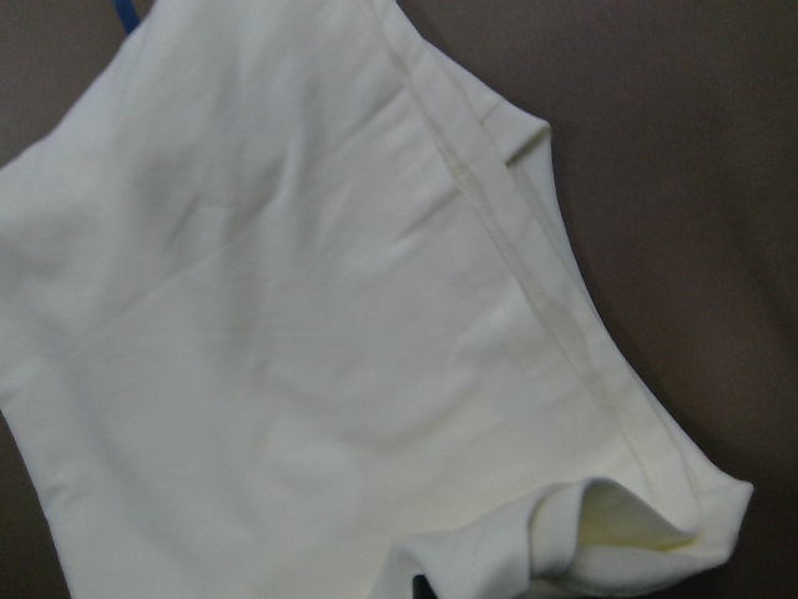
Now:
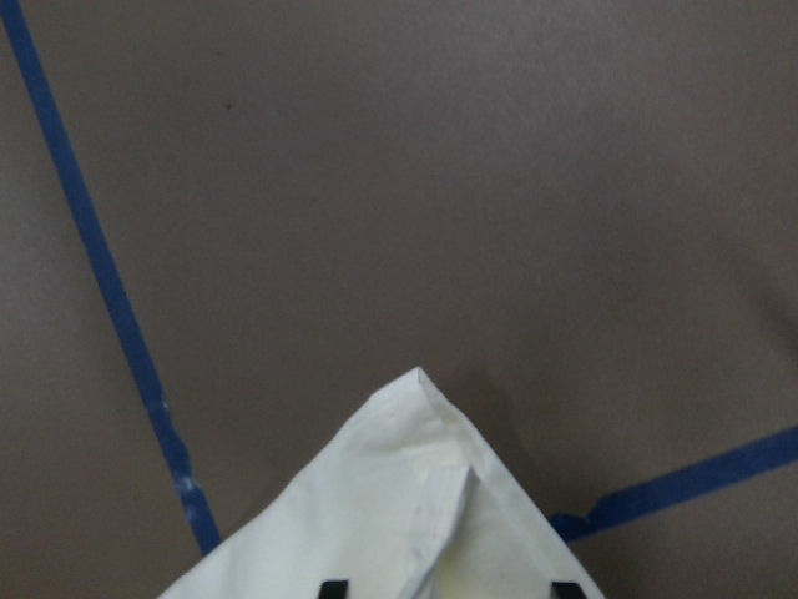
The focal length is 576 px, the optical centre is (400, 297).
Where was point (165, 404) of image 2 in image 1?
out of view
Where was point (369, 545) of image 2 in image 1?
out of view
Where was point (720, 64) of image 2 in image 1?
out of view
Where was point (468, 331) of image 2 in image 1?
out of view
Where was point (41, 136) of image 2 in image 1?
out of view
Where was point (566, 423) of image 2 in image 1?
out of view
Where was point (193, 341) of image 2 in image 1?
out of view
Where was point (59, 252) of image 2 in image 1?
out of view
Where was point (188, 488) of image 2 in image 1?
out of view
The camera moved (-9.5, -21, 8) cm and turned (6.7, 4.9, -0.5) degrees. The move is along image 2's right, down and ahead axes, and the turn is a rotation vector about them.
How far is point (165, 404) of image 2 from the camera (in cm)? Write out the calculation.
Match in image 1: out of view, so can't triangulate
Depth ≈ 22.4 cm
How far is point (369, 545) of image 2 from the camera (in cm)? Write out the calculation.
Match in image 1: out of view, so can't triangulate
Depth ≈ 18.5 cm
